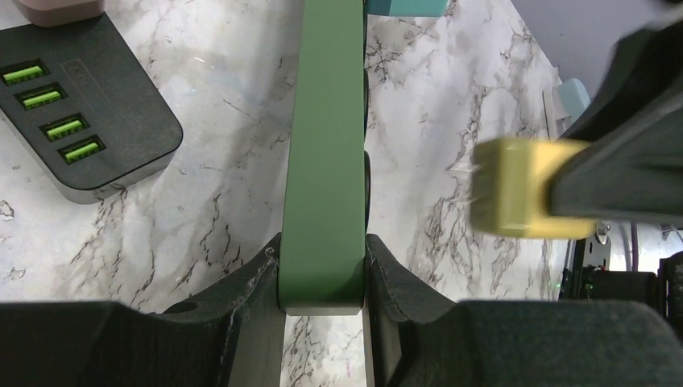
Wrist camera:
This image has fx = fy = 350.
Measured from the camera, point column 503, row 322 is 0.034 m away.
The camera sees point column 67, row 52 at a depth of 0.128 m.
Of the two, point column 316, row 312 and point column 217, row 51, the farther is point column 217, row 51.
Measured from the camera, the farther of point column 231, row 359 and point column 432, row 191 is point column 432, row 191.
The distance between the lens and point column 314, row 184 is 0.122 m.
